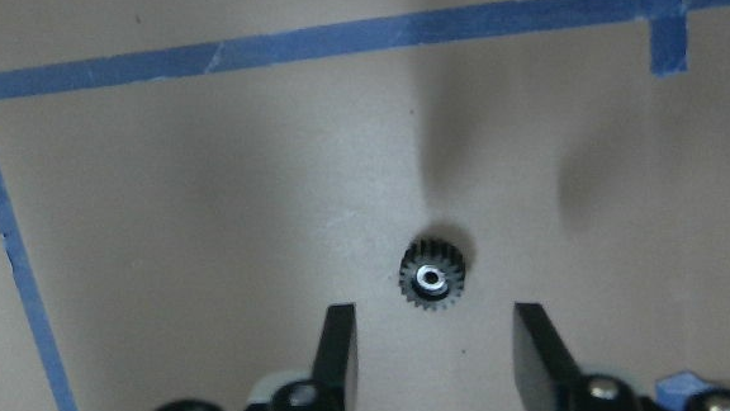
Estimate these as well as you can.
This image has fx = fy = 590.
<question>What's the approach distance from the fingertips to the small black toothed bearing gear near (431, 270)? A rough figure will do. Reply in plain English.</question>
<answer>0.04m forward.</answer>
